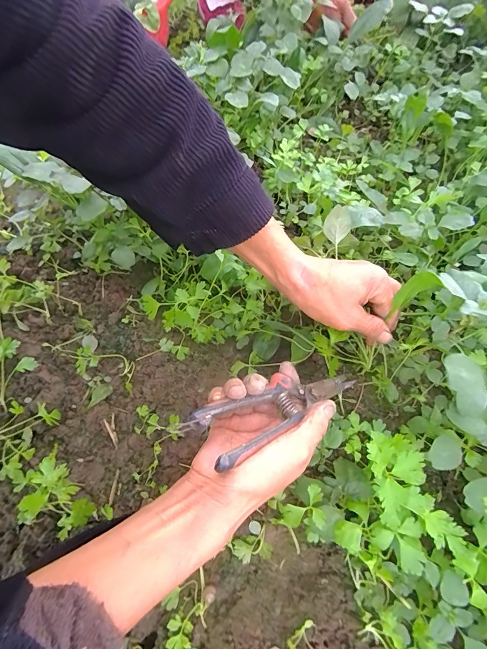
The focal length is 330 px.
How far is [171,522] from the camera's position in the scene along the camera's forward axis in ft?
0.752

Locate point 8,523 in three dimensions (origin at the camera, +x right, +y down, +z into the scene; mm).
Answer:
(-221, 187, 314)

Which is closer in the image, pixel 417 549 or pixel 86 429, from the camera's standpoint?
pixel 417 549

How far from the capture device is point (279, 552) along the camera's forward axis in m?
0.313

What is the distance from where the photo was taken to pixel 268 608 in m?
0.295

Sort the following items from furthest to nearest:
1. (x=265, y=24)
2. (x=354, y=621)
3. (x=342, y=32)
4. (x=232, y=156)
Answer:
(x=342, y=32)
(x=265, y=24)
(x=354, y=621)
(x=232, y=156)

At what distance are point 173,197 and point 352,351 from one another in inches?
9.99

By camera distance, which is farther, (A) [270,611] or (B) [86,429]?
(B) [86,429]

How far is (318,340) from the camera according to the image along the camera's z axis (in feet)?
1.110

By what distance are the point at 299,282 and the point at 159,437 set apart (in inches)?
8.80

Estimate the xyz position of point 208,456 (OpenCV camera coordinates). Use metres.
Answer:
(-0.027, 0.102, 0.257)

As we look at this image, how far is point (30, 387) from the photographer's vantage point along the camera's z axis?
37.6 cm

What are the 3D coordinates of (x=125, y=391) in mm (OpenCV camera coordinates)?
(-136, 77, 385)

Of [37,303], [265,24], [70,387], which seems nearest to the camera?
[70,387]

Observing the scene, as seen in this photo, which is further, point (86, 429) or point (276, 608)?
point (86, 429)

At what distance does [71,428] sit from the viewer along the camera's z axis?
0.356 meters

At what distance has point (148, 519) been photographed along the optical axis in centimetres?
23.3

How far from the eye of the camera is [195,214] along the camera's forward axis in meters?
0.256

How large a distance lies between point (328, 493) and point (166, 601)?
162 mm

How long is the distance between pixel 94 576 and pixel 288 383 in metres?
0.195

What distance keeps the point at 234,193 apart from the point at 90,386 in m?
0.273

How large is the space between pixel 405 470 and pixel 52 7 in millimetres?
357

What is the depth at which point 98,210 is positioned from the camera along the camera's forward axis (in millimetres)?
382
